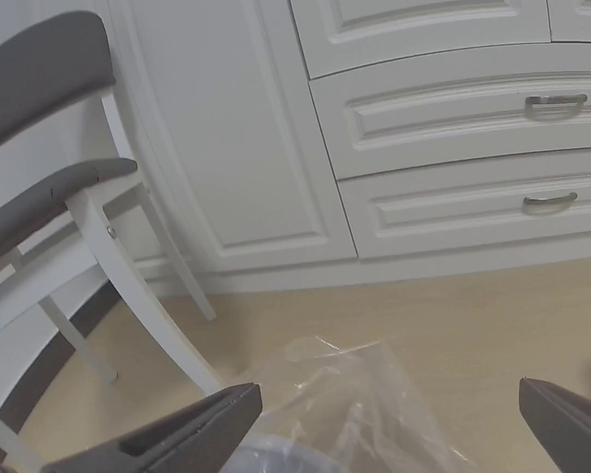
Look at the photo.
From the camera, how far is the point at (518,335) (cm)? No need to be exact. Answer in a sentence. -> Looking through the camera, the point at (518,335) is about 36 centimeters away.
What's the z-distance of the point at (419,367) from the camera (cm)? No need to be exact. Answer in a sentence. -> Looking through the camera, the point at (419,367) is about 40 centimeters away.
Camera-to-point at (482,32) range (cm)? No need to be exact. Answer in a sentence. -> The depth of the point at (482,32) is 30 centimeters.
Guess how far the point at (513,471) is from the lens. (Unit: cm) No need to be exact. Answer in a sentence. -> The scene depth at the point at (513,471) is 21 centimeters.
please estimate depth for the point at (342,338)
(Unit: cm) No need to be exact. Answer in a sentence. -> The depth of the point at (342,338) is 53 centimeters.
